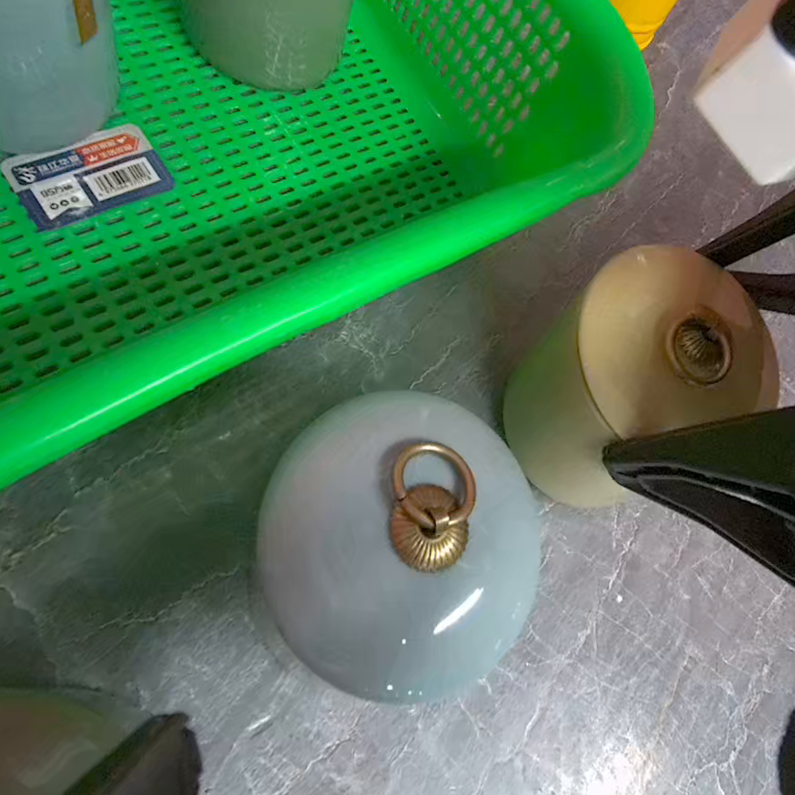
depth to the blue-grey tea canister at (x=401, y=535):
0.157 m
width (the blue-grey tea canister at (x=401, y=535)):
0.077 m
